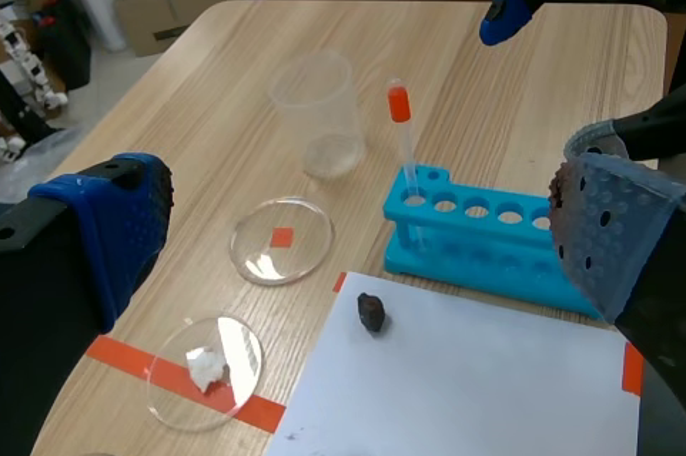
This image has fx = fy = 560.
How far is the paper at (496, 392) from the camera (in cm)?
35.8
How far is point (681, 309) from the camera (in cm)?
8.4
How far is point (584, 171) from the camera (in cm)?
10.4
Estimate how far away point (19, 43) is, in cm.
194.9
